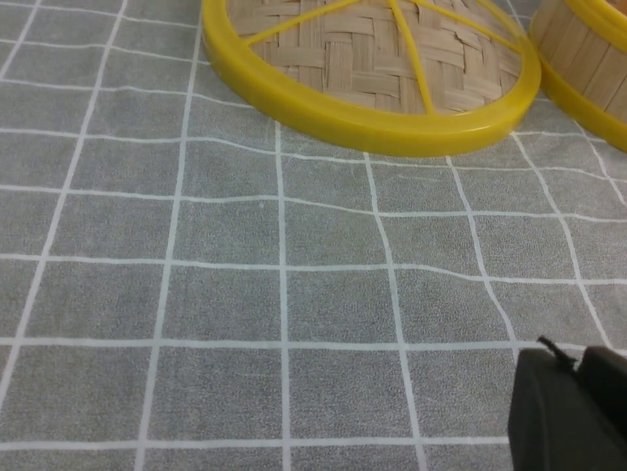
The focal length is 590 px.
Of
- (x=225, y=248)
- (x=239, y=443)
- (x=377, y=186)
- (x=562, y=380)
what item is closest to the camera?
(x=562, y=380)

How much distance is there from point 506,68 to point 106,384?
305mm

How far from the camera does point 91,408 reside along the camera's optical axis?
20.7cm

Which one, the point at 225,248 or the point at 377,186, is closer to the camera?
the point at 225,248

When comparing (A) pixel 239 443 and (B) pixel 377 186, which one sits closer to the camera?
(A) pixel 239 443

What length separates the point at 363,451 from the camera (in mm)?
211

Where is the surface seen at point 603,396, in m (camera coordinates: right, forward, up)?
(0.047, 0.095, -0.026)

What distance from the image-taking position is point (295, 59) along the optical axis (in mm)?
339

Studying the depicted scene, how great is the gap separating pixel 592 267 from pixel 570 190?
6.0 cm

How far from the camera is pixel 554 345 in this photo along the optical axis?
0.251 metres

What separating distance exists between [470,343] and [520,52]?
23.9 cm

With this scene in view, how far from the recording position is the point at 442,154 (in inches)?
13.26

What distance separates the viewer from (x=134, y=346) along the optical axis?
8.85 inches

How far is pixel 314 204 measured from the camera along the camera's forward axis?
0.958 feet

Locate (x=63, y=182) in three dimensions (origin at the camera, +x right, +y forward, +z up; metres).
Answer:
(-0.114, 0.276, 0.024)

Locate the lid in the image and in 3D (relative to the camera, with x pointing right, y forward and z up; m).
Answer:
(367, 72), at (0.031, 0.341, 0.094)

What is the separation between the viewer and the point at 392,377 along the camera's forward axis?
9.17 inches

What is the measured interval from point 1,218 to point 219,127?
0.378ft
